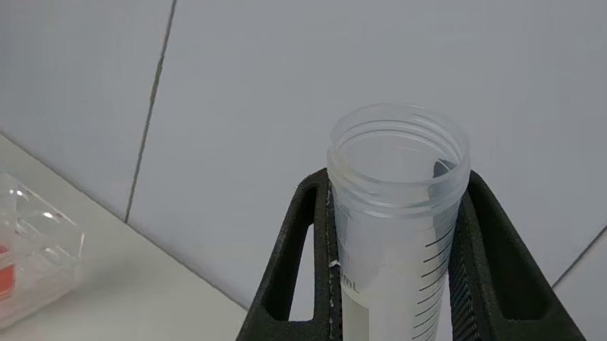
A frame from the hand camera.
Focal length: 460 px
> From the camera, how far is the point at [81, 141]?
[1] 17 cm [2] 30 cm [3] 93 cm [4] 53 cm
4
> Camera-to-point at [7, 114] range?
[1] 27 cm [2] 57 cm
2
> Which is nearer to us in this shot, the point at [111, 190] or the point at [234, 140]?
[1] the point at [234, 140] [2] the point at [111, 190]
1
> More than 69 cm between the camera and the point at [354, 46]?
[1] No [2] Yes
1
> If you stretched a string from the point at [111, 190] straight to the point at [185, 319], how long would it be?
[1] 67 cm [2] 9 cm [3] 18 cm [4] 35 cm
3
> At what distance from the camera does the point at [88, 169] appear?
[1] 33 cm [2] 54 cm [3] 89 cm [4] 20 cm
2
> distance from the point at [7, 114] to the point at [88, 169]?
[1] 29 cm [2] 19 cm [3] 13 cm
3
> What depth would a depth sensor at the camera report for the point at [185, 319]?
[1] 85 cm [2] 45 cm
2
